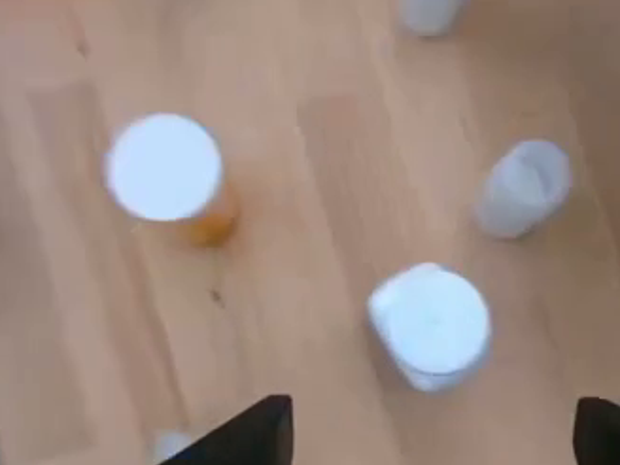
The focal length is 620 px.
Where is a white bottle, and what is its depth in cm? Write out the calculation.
Pixel: (428, 324)
Endpoints: (400, 272), (467, 373)
Size in pixels = sqrt((467 - 400)**2 + (373 - 272)**2) = 121 px
Actual size ~ 4.6 cm
Distance from the camera = focal length * actual size / size in pixels = 620 * 4.6 / 121 = 23.6 cm
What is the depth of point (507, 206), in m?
0.274
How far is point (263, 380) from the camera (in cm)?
30.5
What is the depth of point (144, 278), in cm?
30.6
